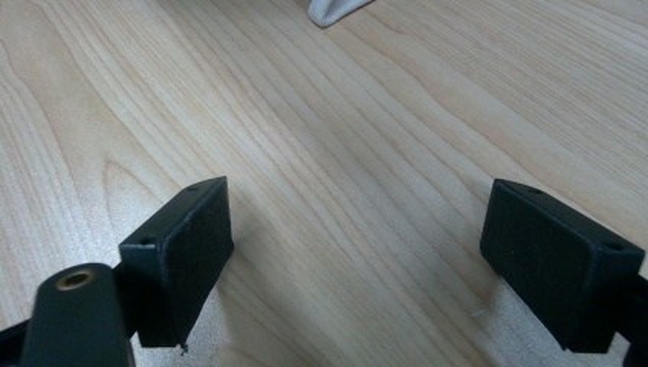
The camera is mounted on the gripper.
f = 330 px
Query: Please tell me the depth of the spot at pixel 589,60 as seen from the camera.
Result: 15.3 cm
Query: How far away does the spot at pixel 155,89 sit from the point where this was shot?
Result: 15.7 cm
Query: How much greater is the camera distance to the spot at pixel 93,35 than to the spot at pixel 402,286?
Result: 6.0 cm
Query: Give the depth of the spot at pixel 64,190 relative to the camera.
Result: 13.5 cm
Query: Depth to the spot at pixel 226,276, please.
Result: 10.2 cm
